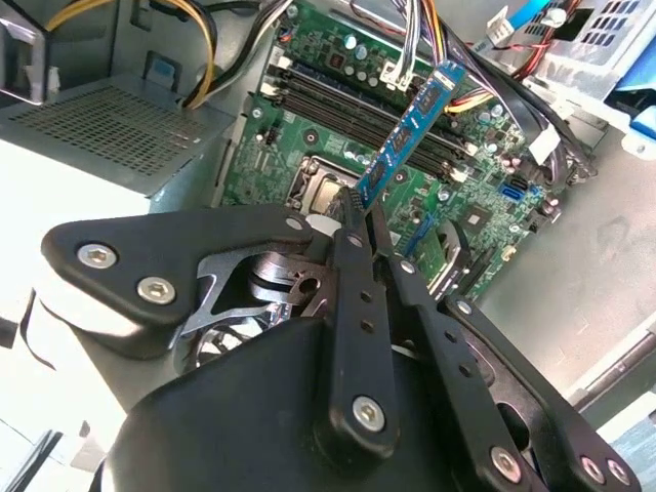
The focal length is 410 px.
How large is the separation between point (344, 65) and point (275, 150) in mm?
82

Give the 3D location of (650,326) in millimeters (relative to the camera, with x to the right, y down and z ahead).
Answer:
(152, 39, 188)

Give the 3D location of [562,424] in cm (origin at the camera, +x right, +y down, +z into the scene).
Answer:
(5.2, 4.0, 8.9)

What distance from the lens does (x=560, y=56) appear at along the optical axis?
0.665ft

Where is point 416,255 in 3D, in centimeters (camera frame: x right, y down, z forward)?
(7.1, 1.0, 32.3)

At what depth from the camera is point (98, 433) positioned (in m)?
0.068

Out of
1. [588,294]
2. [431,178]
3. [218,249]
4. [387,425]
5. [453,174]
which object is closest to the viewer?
[387,425]

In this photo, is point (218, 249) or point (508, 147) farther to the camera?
point (508, 147)

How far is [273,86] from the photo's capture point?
10.88 inches

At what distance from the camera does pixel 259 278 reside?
0.378 ft

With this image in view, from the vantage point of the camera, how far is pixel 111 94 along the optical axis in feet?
0.853

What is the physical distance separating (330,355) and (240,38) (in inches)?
10.92

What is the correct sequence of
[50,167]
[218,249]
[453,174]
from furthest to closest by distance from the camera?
[453,174] > [50,167] > [218,249]

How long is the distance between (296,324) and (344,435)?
3.2cm

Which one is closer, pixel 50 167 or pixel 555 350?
pixel 50 167

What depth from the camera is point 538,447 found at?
9.0cm

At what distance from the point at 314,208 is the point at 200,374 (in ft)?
0.890

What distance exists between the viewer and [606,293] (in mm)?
247

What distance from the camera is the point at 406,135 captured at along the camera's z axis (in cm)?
15.5

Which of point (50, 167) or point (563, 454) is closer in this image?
point (563, 454)

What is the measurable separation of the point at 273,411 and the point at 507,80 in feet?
0.746

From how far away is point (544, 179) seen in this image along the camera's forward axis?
0.889 ft
